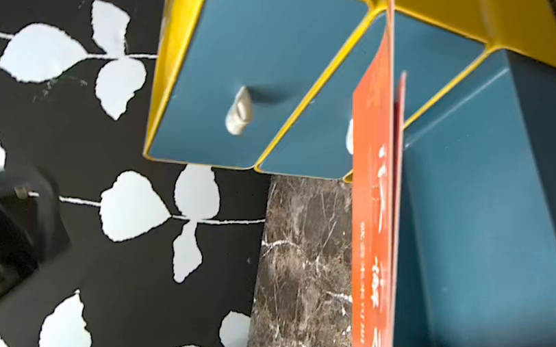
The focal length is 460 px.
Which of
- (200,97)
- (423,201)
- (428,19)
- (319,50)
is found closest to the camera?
(428,19)

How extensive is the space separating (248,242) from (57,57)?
0.397m

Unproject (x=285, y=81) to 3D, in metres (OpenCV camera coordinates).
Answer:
(0.006, -0.048, 0.255)

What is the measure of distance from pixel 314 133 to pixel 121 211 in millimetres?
546

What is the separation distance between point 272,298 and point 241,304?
149mm

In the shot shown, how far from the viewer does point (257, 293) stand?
0.781 meters

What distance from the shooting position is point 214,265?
83.8 cm

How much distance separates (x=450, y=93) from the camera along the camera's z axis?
0.874 feet

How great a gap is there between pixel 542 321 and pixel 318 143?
178mm

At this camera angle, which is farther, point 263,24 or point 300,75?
point 300,75

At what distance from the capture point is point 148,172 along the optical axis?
798 mm

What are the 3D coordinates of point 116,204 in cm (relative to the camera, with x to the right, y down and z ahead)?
(-23.3, 3.7, 78.7)

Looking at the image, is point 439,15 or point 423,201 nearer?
point 439,15

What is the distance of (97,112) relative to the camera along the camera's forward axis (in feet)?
2.528

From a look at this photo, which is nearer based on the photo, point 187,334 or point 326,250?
point 326,250

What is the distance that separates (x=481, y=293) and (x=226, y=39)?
0.239 m

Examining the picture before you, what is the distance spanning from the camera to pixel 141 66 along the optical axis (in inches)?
30.93

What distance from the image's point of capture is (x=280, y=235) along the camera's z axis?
0.724 m

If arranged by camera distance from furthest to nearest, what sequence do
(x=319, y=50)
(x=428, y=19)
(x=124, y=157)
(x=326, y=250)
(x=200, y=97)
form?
(x=124, y=157)
(x=326, y=250)
(x=200, y=97)
(x=319, y=50)
(x=428, y=19)

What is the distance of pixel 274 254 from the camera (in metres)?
0.736

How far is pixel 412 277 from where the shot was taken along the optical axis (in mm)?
378

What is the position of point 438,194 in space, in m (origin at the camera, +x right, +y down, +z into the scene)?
(0.134, 0.017, 0.370)

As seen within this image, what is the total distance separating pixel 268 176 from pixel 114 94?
0.897 ft
